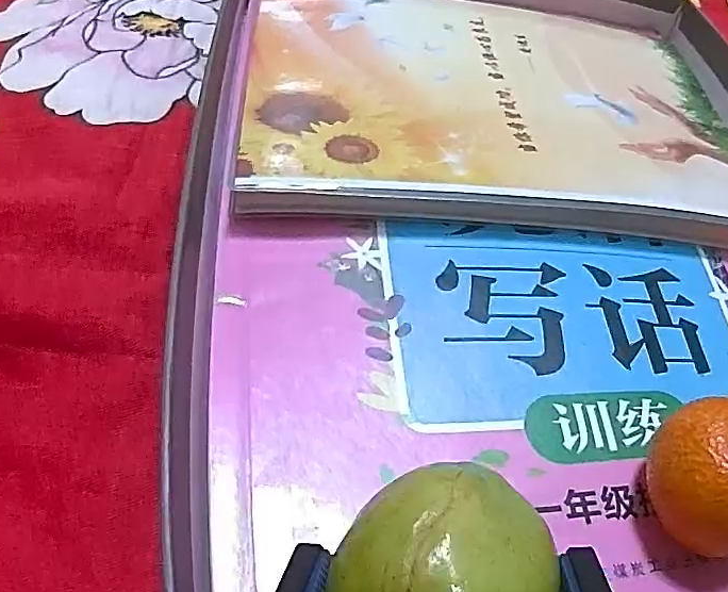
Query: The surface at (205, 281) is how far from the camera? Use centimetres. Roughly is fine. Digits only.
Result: 17
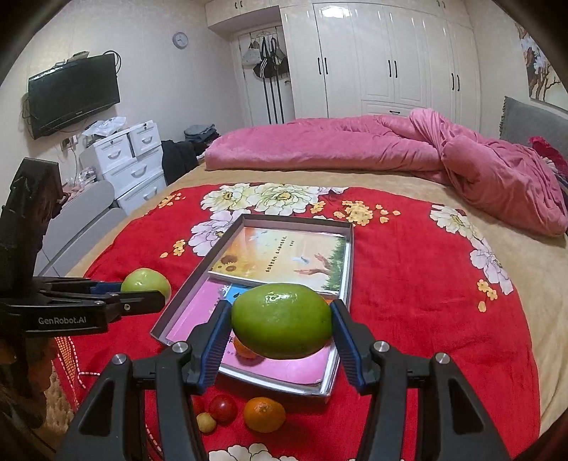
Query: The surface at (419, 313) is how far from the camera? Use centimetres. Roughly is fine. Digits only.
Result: 24
